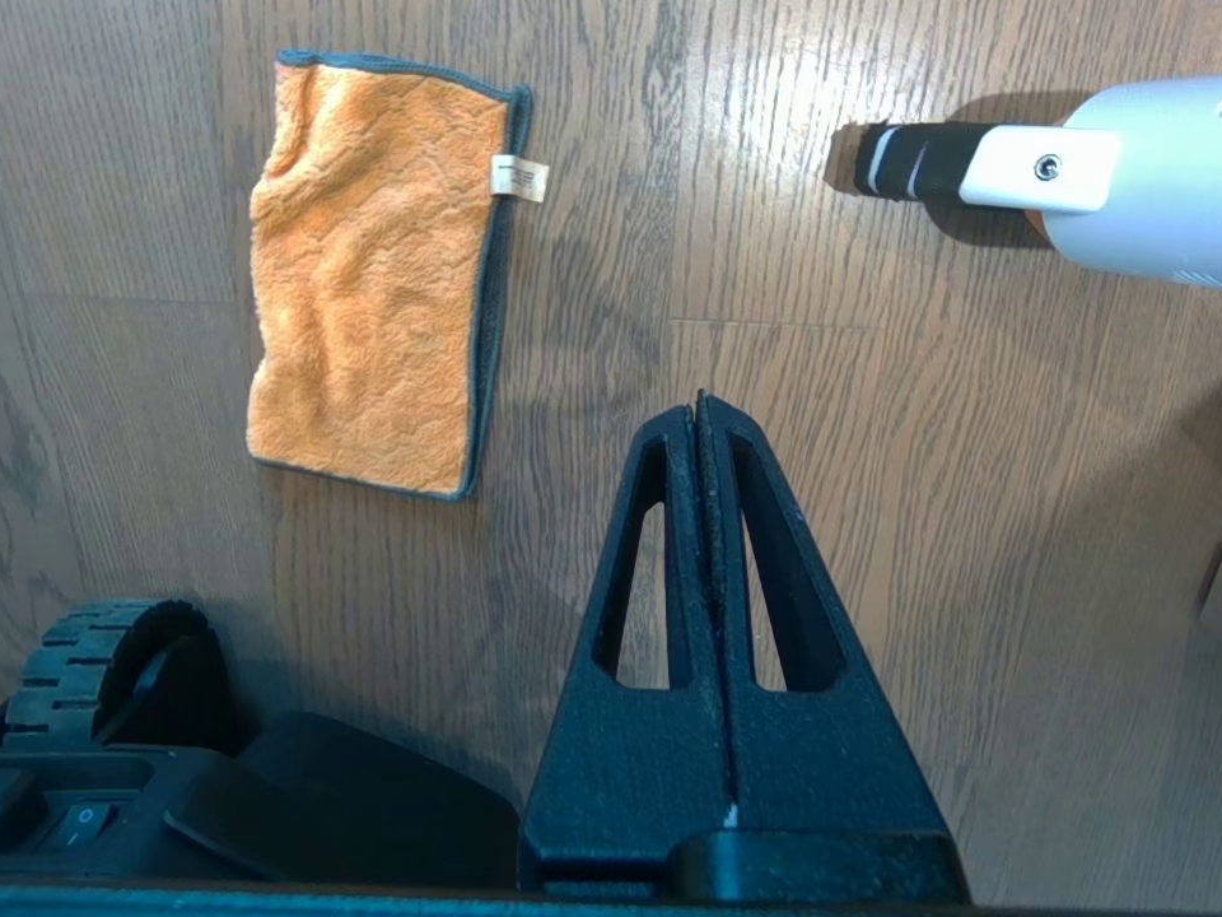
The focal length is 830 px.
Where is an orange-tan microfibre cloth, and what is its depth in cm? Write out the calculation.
Position in the image: (379, 218)
Edges: (348, 478), (402, 61)
Apparent size = sqrt((402 - 348)^2 + (478 - 61)^2) = 420 px
Actual size ≈ 23.6 cm
Depth = focal length * actual size / apparent size = 830 * 23.6 / 420 = 46.6 cm
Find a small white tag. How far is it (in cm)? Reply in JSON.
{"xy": [516, 173], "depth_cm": 43.7}
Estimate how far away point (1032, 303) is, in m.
0.47
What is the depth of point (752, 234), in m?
0.46
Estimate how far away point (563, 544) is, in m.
0.52
